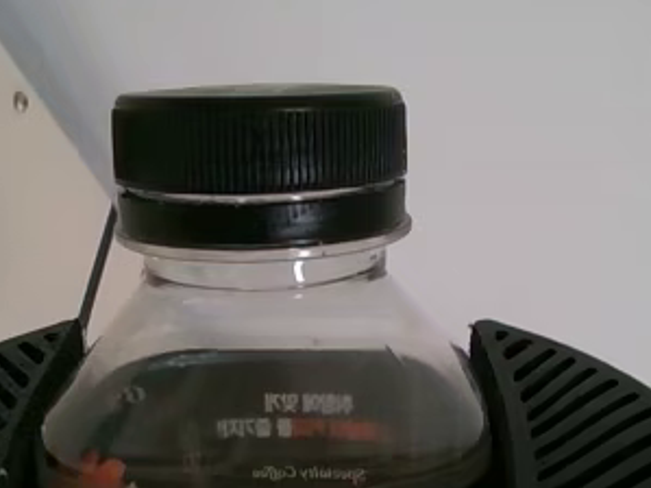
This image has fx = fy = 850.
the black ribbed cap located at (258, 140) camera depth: 0.098 m
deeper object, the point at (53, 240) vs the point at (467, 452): The point at (53, 240)
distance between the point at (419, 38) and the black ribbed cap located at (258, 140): 0.518 m
